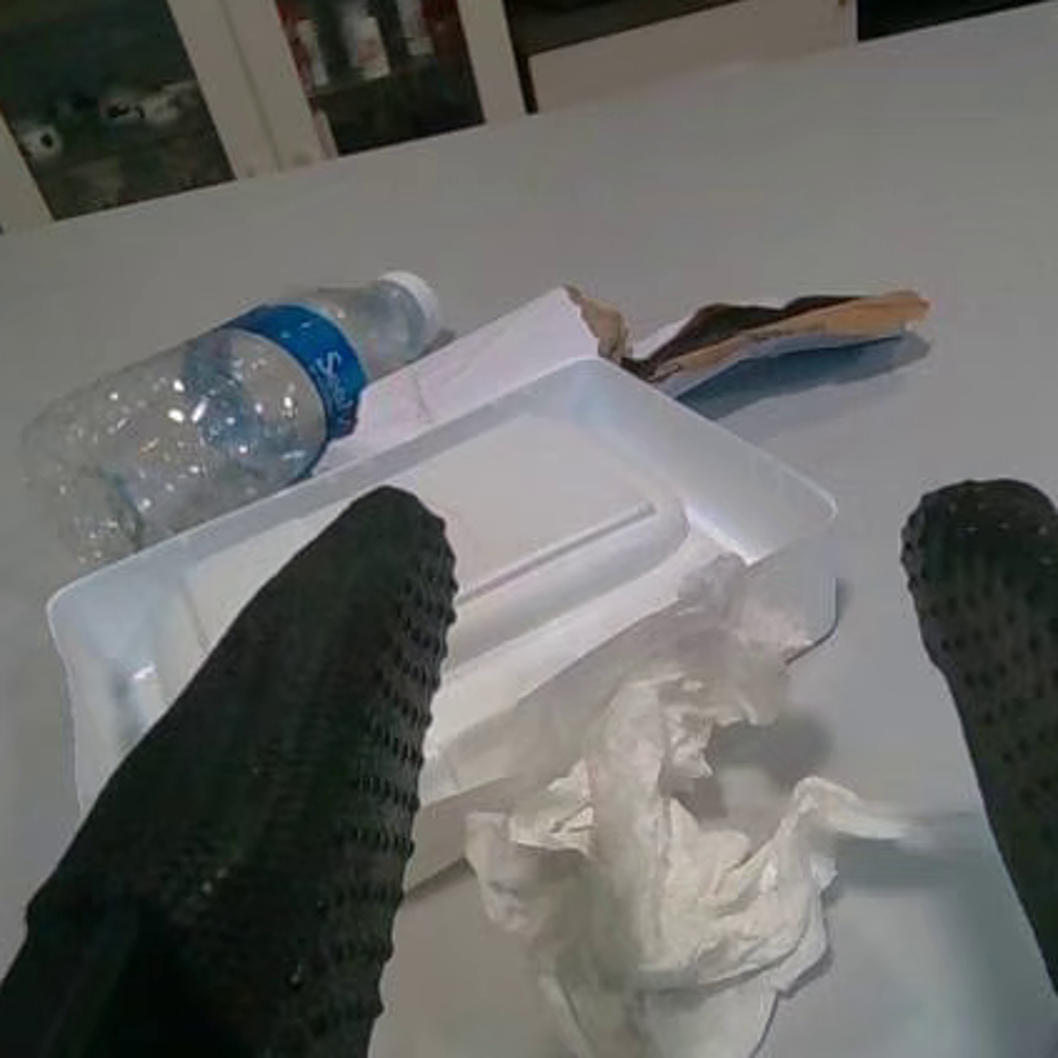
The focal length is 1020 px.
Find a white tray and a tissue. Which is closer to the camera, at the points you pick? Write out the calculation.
White tray: at (584, 493), depth ≈ 23.7 cm
Tissue: at (666, 926), depth ≈ 16.3 cm
Comparison: 16.3 < 23.7
Closer: tissue
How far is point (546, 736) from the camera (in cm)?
18.5
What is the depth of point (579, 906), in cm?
16.0
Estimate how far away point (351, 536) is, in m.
0.089
